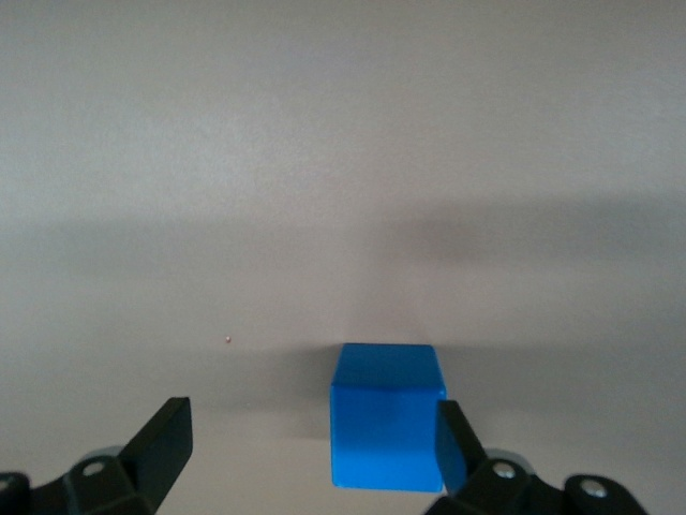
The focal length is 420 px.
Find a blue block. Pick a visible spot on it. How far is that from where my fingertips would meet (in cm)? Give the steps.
Where the fingertips would meet: at (318, 410), depth: about 16.4 cm
Blue block: at (387, 386), depth: about 17.0 cm
Ahead = object depth - fingertip depth = 17.0 - 16.4 = 0.6 cm
Right of the fingertips: about 2.8 cm
Down from the fingertips: about -0.7 cm
Total distance = sqrt(ahead^2 + right^2 + down^2) = sqrt(0.6^2 + 2.8^2 + (-0.7)^2) = 2.9 cm
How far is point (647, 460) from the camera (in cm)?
21.0
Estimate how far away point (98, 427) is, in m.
0.25
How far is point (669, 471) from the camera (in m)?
0.21
